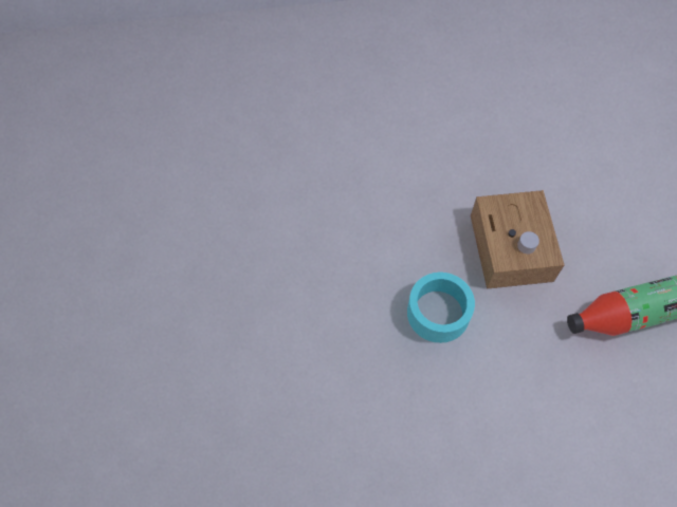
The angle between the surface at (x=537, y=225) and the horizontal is 0 degrees.
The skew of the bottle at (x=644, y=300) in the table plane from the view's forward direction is 75 degrees.
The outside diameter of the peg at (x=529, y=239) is 1.1 inches.
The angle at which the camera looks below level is 63 degrees.
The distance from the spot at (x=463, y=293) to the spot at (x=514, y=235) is 4.9 inches.
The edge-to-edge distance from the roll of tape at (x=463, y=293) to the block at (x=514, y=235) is 1.6 inches.
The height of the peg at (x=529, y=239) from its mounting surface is 0.8 inches.
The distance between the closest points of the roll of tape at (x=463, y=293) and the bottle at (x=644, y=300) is 5.7 inches.
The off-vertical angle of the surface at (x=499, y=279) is 0 degrees.
